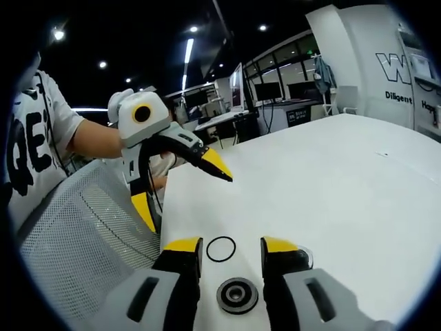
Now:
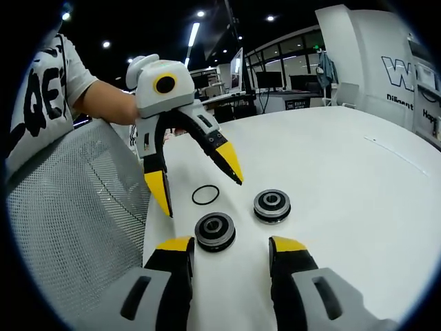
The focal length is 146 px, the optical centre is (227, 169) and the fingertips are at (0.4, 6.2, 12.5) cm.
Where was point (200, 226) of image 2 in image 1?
[222, 292]
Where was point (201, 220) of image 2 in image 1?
[223, 286]
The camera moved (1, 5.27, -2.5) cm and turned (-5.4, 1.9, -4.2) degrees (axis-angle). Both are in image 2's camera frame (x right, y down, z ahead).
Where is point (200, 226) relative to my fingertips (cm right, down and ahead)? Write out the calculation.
Same point in image 1: (222, 292)
Lens distortion: too large to triangulate
Depth by eye ≈ 14.3 cm
Right of the camera ≈ -2.8 cm
Down from the camera ≈ 5.9 cm
From the fingertips = (right, down, depth) - fingertips = (-2.8, 5.9, 14.3) - (0.4, 6.2, 12.5) = (-3.2, -0.3, 1.8) cm
If I closed now, would that point be between the fingertips? no
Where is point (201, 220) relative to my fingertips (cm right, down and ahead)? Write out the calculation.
Same point in image 1: (223, 286)
Lens distortion: too large to triangulate
Depth by eye ≈ 15.2 cm
Right of the camera ≈ -2.8 cm
Down from the camera ≈ 5.6 cm
From the fingertips = (right, down, depth) - fingertips = (-2.8, 5.6, 15.2) - (0.4, 6.2, 12.5) = (-3.2, -0.6, 2.7) cm
If I closed now, would that point be between the fingertips? no
